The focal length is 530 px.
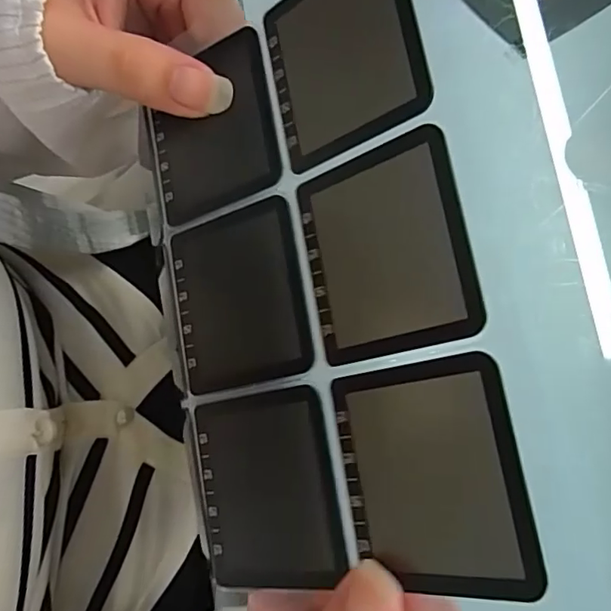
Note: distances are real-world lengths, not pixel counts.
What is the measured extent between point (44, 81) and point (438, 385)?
6.34 inches

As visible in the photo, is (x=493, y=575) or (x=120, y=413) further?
(x=120, y=413)

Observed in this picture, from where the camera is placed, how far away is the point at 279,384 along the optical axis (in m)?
0.163

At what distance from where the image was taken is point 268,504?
0.165 m

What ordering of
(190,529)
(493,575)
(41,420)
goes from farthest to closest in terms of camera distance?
(190,529) → (41,420) → (493,575)

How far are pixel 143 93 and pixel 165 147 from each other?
22mm

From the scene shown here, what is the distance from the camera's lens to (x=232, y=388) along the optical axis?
173 millimetres

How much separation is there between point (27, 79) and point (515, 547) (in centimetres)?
20.2

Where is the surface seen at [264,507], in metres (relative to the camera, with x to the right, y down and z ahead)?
(-0.012, 0.061, 0.165)

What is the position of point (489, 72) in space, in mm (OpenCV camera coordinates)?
(104, -131, 290)

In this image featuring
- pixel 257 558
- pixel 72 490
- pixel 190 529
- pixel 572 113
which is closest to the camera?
pixel 257 558

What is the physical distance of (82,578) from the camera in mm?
305

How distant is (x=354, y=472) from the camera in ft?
0.487

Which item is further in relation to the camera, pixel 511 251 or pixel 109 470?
pixel 109 470

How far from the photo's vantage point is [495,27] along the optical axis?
11.48 inches

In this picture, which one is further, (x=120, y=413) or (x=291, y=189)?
(x=120, y=413)

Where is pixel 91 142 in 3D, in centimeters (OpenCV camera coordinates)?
(-9.9, -7.6, 25.4)

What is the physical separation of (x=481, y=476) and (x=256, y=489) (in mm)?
72

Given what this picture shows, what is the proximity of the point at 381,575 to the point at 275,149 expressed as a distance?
12.4 cm

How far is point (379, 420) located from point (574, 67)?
41.1cm

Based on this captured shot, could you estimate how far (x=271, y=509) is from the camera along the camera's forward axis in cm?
16.4

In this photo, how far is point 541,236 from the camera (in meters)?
0.274

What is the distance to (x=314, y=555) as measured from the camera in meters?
0.154
